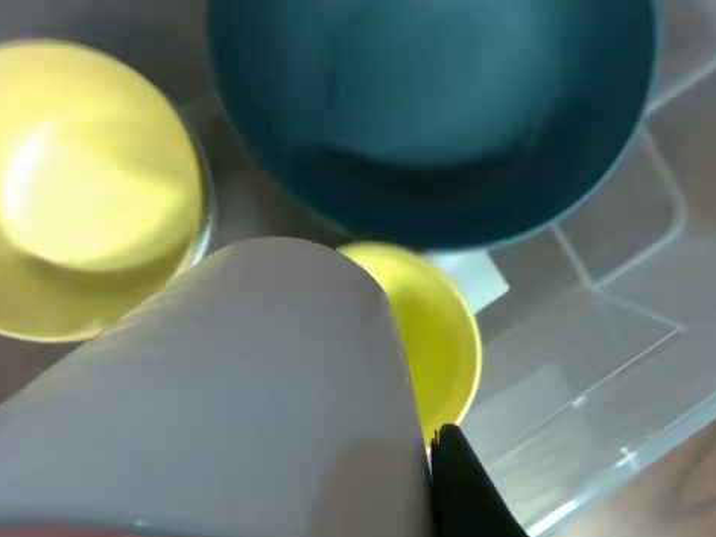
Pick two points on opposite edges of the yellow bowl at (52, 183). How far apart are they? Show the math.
Physical span ≈ 12.1 cm
Edge pixels: (64, 43), (64, 341)
Apparent span = 341 - 43 = 298 px
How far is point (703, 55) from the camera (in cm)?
29.2
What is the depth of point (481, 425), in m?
0.286
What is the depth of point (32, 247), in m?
0.229
